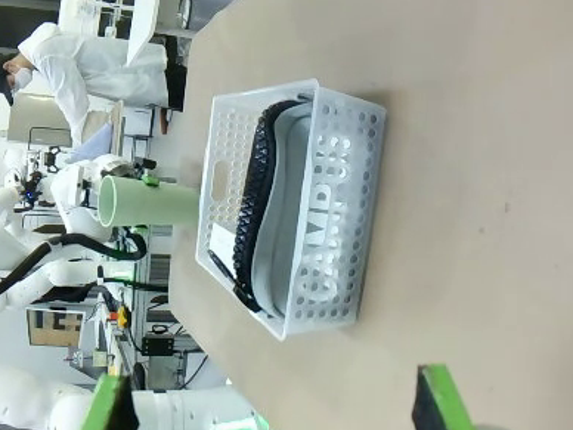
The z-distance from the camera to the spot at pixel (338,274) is 45.7 cm.
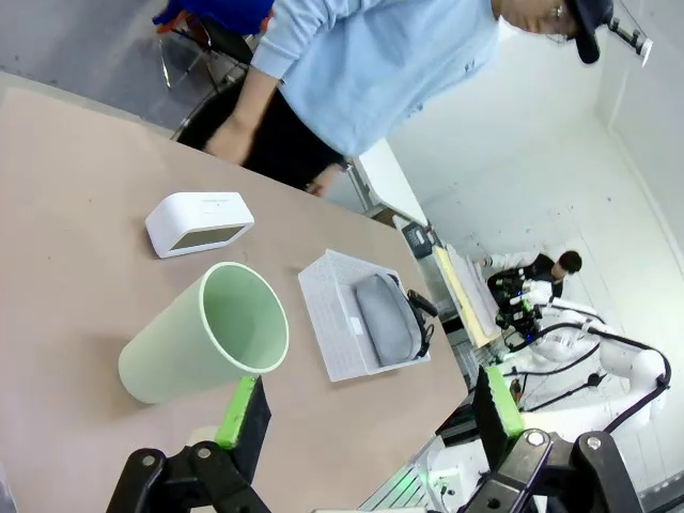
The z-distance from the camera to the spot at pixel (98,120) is 41.7 cm.
